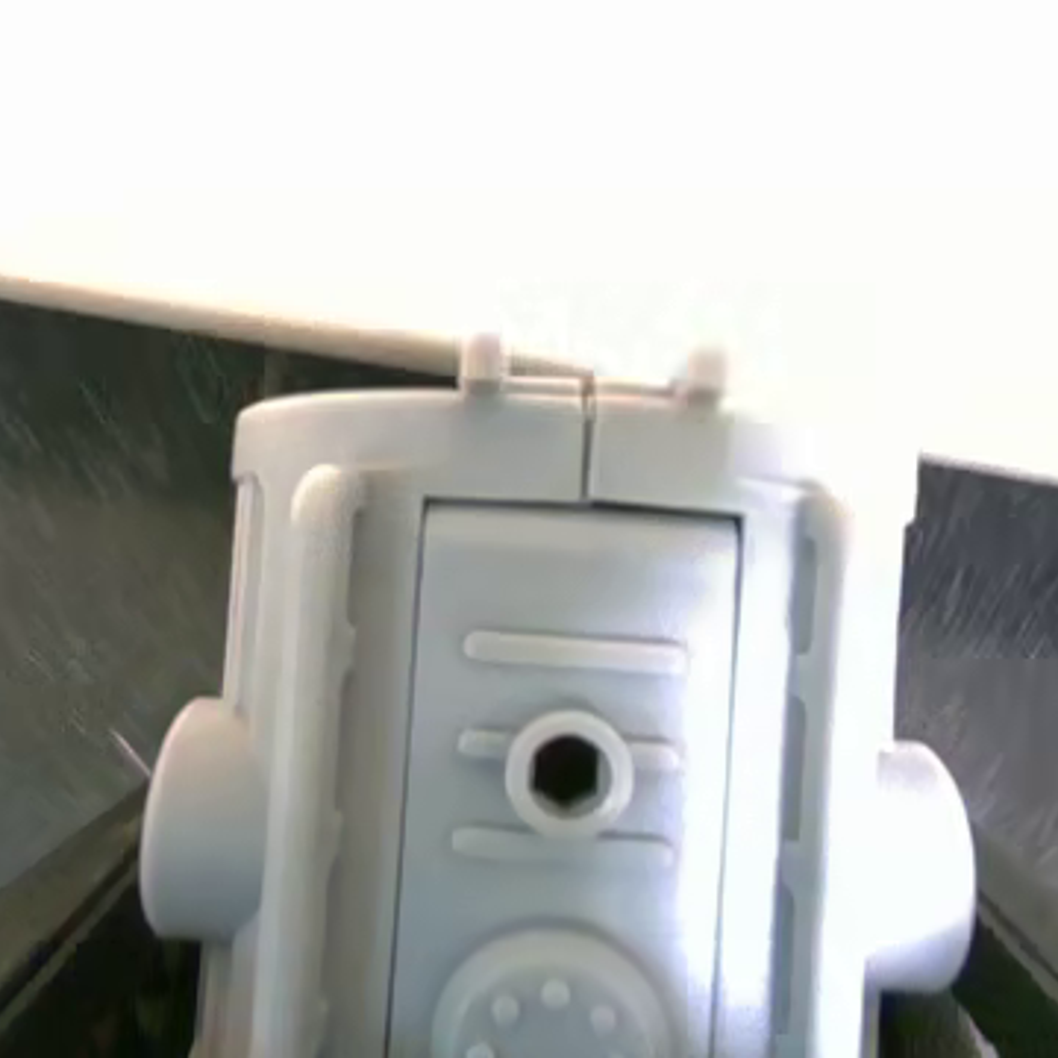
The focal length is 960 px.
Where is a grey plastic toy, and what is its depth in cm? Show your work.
Pixel: (553, 827)
Edges: (221, 697), (891, 697)
Size in pixels = 891 − 221 = 670 px
Actual size ≈ 4.7 cm
Distance from the camera = focal length × actual size / size in pixels = 960 × 4.7 / 670 = 6.7 cm
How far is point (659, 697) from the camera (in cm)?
6.4
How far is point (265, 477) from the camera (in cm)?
7.0
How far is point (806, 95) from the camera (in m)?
0.13
